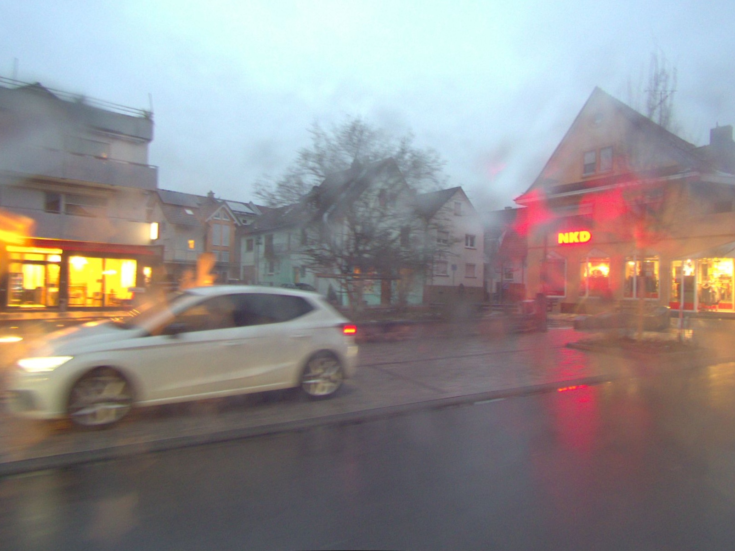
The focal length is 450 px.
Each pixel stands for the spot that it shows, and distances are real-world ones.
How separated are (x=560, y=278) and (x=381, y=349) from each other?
74.2 ft

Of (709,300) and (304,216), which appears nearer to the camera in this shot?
(304,216)

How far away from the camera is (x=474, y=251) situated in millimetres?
42174

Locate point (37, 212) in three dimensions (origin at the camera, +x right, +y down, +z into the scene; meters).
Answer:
(-15.18, -2.77, 20.32)

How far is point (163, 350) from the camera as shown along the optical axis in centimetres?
485

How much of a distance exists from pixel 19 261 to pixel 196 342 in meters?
21.8

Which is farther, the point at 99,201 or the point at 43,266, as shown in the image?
the point at 99,201

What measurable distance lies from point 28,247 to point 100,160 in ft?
17.3

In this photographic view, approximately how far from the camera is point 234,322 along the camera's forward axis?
5421mm

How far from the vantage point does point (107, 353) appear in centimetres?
453

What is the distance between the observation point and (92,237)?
21.7 m

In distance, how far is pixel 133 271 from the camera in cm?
2411

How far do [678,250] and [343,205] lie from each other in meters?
19.5

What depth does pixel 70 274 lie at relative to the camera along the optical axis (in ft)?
87.8

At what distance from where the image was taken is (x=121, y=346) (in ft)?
15.3

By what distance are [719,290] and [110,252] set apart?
3231 cm

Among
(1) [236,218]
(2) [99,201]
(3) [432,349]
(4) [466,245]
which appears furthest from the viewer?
(1) [236,218]

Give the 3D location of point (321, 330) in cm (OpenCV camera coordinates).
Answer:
(-61, 71, 597)

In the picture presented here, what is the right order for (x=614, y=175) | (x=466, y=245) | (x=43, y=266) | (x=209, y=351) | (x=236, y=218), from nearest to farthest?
(x=209, y=351), (x=614, y=175), (x=43, y=266), (x=466, y=245), (x=236, y=218)

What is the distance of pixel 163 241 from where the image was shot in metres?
44.9

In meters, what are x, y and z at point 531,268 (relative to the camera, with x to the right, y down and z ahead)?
(10.96, -0.44, 30.77)

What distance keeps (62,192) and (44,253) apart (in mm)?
3063

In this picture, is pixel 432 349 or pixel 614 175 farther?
pixel 614 175
